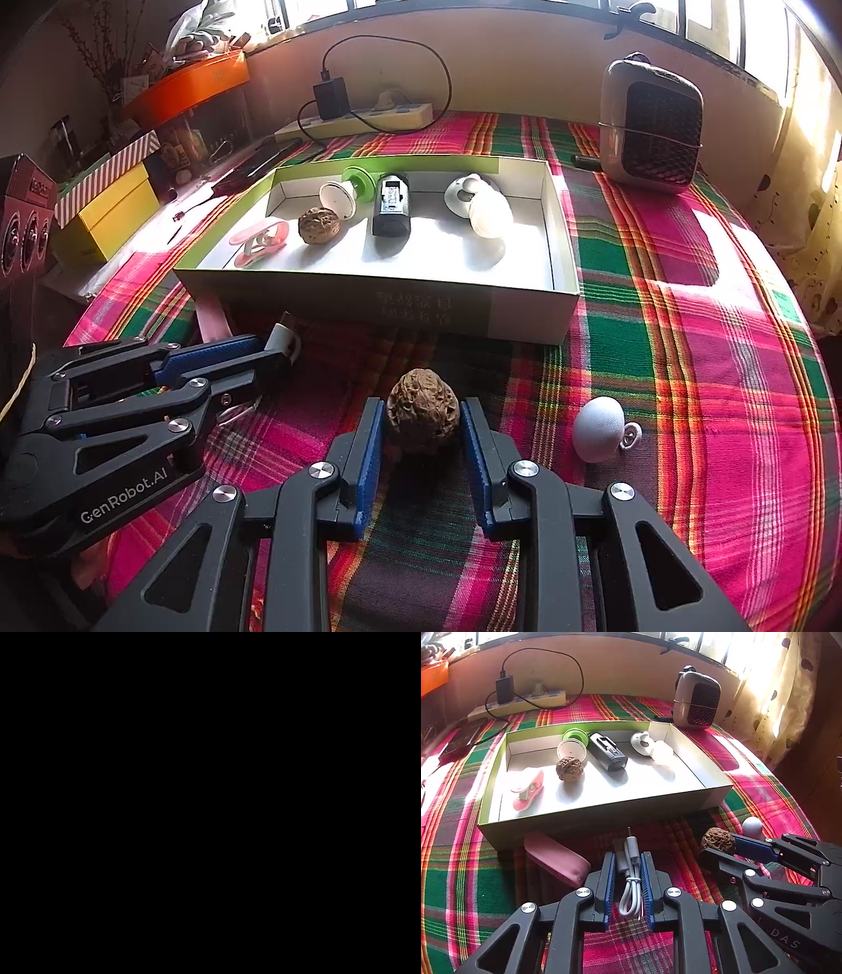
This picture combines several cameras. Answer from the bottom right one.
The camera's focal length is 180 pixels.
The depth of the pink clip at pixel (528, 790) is 5.7 inches.
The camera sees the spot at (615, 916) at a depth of 4.2 inches.
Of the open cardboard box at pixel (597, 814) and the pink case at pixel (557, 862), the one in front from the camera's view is the pink case.
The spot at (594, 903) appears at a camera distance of 2.8 inches.
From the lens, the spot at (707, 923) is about 2.4 inches away.
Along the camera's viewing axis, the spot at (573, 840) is 5.4 inches out.
